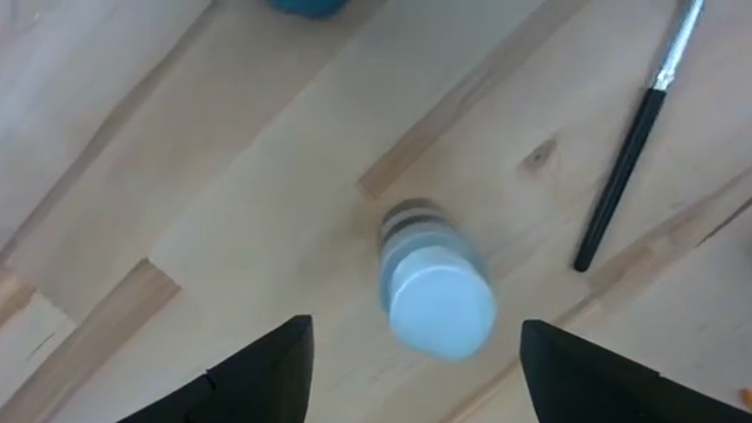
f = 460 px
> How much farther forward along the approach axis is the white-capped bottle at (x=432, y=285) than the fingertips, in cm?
Around 0.8 cm forward.
